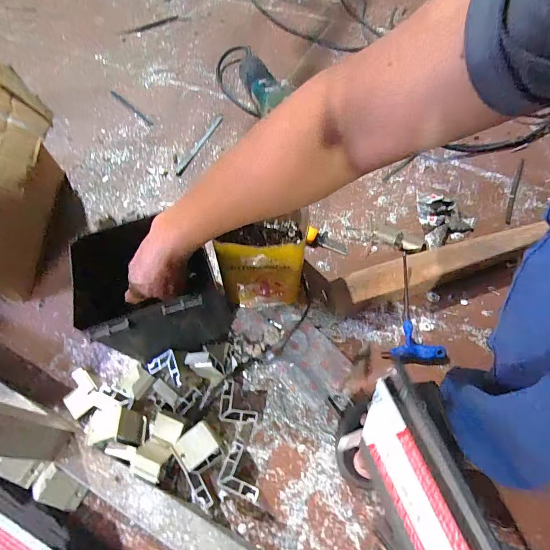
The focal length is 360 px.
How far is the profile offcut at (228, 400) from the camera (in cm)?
48.2
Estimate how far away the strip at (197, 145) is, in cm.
75.9
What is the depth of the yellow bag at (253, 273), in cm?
49.8
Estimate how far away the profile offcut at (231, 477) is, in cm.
44.3
